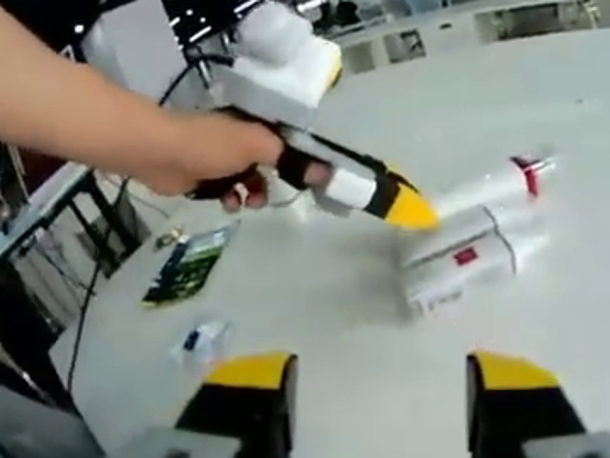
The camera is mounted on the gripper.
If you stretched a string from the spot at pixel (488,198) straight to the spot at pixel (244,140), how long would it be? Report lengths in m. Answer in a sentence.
The distance is about 0.193 m.
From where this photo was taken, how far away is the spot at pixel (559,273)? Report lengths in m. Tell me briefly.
0.202 m from the camera.
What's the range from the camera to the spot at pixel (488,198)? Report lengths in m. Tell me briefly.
Roughly 0.260 m from the viewpoint.
